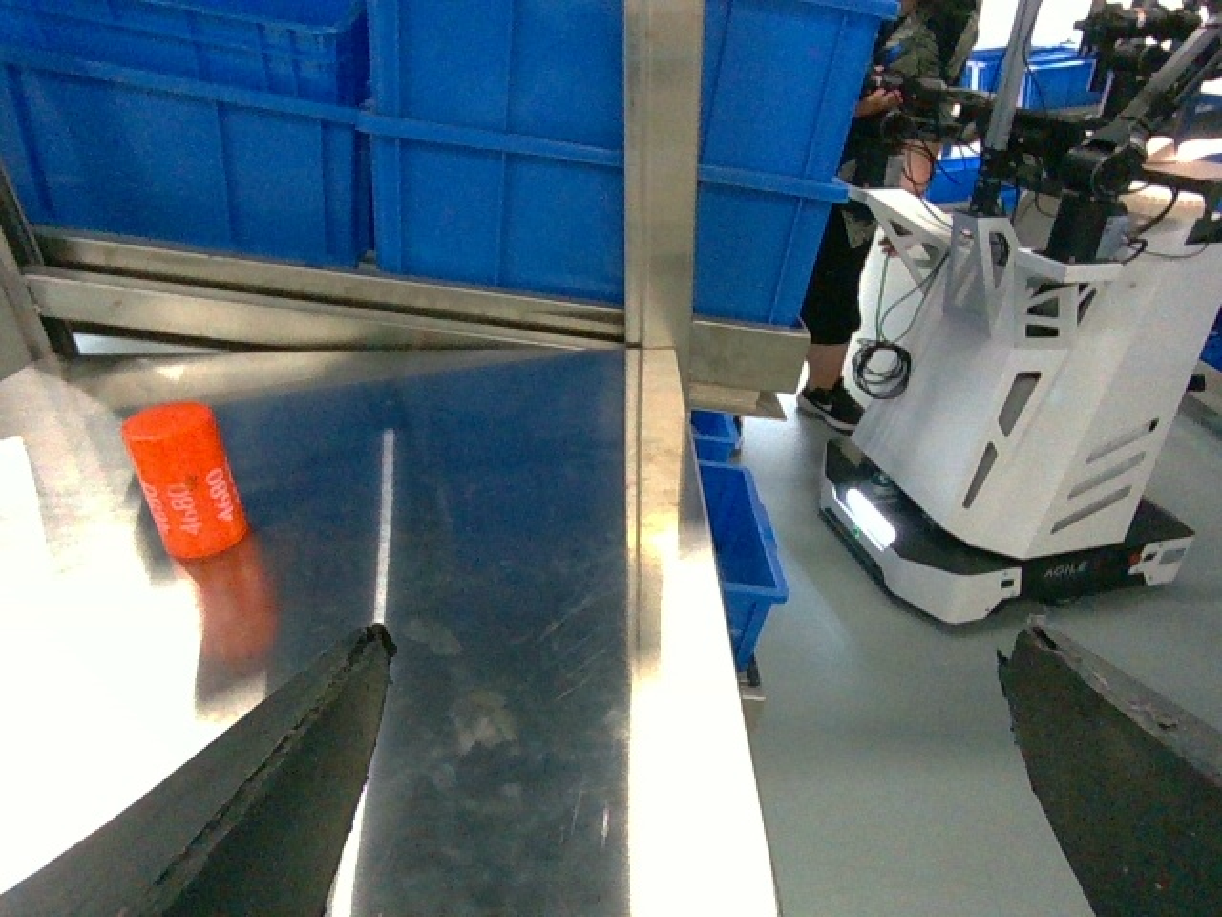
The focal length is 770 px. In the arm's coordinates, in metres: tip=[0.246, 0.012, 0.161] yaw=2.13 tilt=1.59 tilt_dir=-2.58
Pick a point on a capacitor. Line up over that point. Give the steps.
Capacitor: pixel (184, 480)
Going straight down, the gripper lands: below the image
Offset right in the image ≈ -0.262 m
Offset up in the image ≈ 0.297 m
Image right, in the arm's axes = (cos(yaw), sin(yaw)) = (cos(2.13), sin(2.13)) = (-0.531, 0.848)
Image up, in the arm's axes = (-sin(yaw), cos(yaw)) = (-0.848, -0.531)
Move = offset right × image right + offset up × image up = -0.262 × (-0.531, 0.848) + 0.297 × (-0.848, -0.531) = (-0.113, -0.380) m
Target = tip + move = (0.246, 0.012) + (-0.113, -0.380) = (0.133, -0.368) m
Length of the move = √((-0.113)² + (-0.380)²) = 0.396 m
Lined up before moving (within 0.02 m)? 0.396 ≥ 0.02, so no
